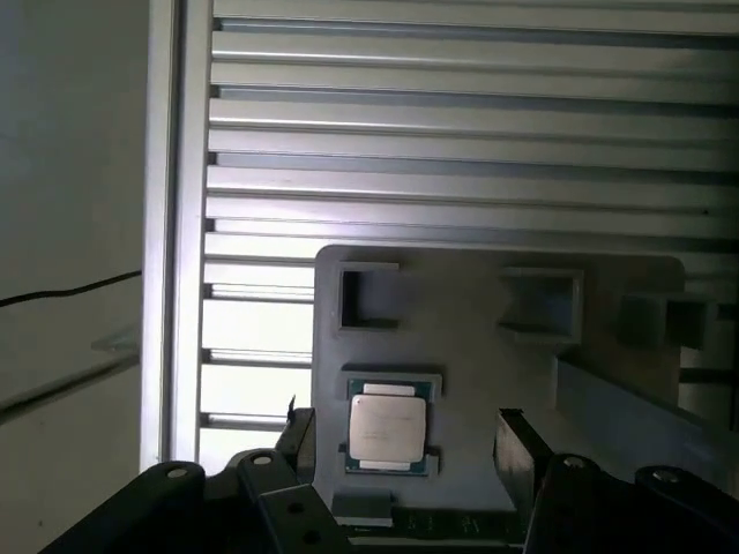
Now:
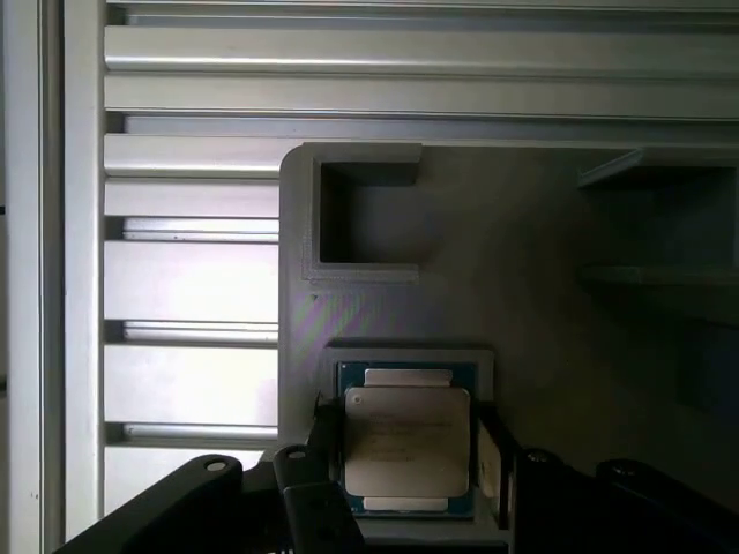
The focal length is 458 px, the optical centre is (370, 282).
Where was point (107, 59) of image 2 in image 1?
[208, 185]
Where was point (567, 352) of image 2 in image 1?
[491, 376]
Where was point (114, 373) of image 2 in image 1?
[205, 382]
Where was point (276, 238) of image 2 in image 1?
[312, 299]
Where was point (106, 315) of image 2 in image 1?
[203, 346]
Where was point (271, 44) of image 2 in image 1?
[311, 178]
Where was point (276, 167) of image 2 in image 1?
[312, 256]
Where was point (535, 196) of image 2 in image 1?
[473, 280]
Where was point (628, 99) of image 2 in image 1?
[535, 218]
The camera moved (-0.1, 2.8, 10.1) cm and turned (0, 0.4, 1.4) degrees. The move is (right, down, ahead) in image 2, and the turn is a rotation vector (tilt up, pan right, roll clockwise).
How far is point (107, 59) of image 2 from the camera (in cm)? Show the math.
Match in image 1: (208, 185)
Lens distortion: small
With the camera's turn undone = (208, 185) rotated by (0, -0.4, -1.4) degrees = (202, 189)
Disparity in y = 189 - 59 = 130 px
Pixels from centre = 189 - 282 = -93 px
Depth = (focal length · move down - pixels from centre · move ahead) / disparity = (458 · 2.8 - (-93) · 10.1) / 130 = (1282.4 - (-939.3)) / 130 = 2221.7 / 130 = 17.1 cm
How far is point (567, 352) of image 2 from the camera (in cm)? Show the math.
Match in image 1: (491, 376)
Lens distortion: small
With the camera's turn undone = (491, 376) rotated by (0, -0.4, -1.4) degrees = (490, 373)
Disparity in x = 490 - 567 = -77 px
Pixels from centre = 490 - 370 = 120 px
Depth = (focal length · move right - pixels from centre · move ahead) / disparity = (458 · (-0.1) - 120 · 10.1) / (-77) = (-45.8 - 1212) / (-77) = -1257.8 / (-77) = 16.3 cm
